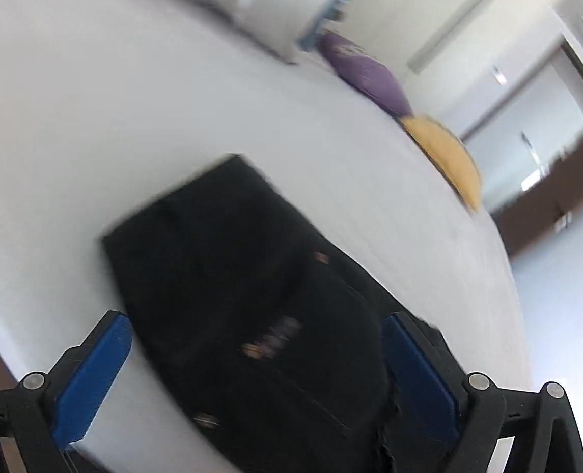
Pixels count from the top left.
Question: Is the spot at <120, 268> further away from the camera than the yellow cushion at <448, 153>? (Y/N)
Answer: N

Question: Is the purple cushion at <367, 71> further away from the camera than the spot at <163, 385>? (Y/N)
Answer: Y

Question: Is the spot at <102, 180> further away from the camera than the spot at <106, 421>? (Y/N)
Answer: Y

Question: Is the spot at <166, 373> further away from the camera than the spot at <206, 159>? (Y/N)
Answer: N

